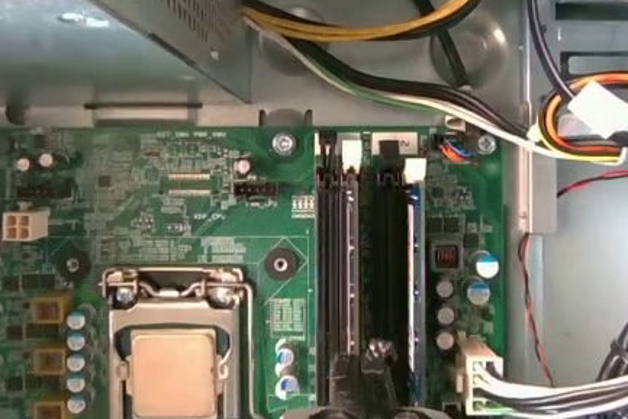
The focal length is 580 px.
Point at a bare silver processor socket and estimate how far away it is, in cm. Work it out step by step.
Position in the image: (176, 373)
Edges: (110, 360), (250, 352)
Size in pixels = √((250 - 110)² + (360 - 352)²) = 140 px
Actual size ≈ 4.9 cm
Distance from the camera = focal length × actual size / size in pixels = 580 × 4.9 / 140 = 20.3 cm
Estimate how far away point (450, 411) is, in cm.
19.3
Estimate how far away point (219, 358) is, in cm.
20.2
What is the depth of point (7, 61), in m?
0.118
